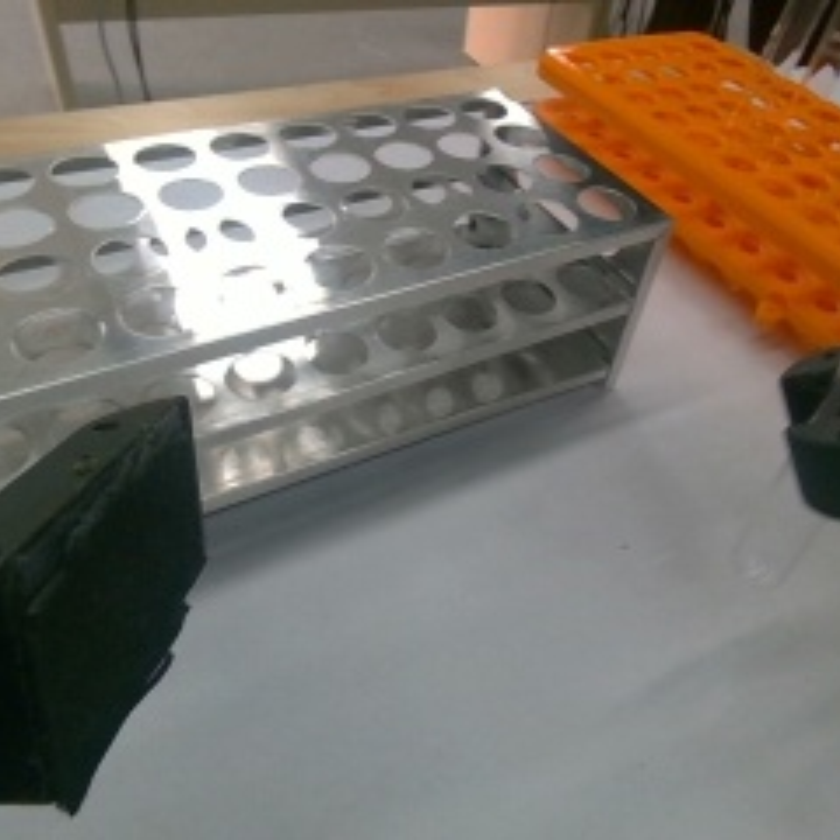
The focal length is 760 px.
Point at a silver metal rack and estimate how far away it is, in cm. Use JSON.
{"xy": [358, 274], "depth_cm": 20.2}
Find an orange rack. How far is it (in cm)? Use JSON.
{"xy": [796, 194], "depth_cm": 31.8}
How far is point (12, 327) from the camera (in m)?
0.172
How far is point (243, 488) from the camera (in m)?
0.222
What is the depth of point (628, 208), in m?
0.245
